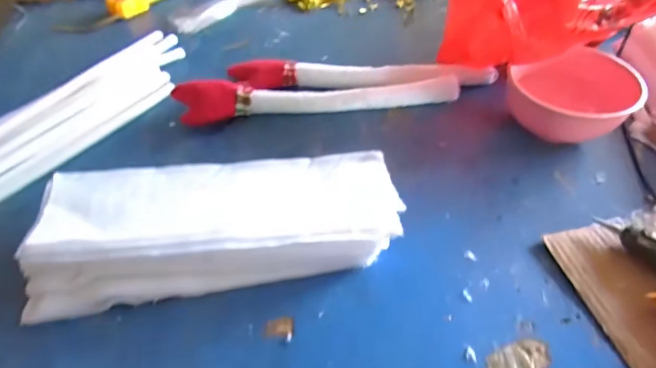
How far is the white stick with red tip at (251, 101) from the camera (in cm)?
56.5
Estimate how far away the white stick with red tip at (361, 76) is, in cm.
59.4
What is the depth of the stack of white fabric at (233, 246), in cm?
41.3
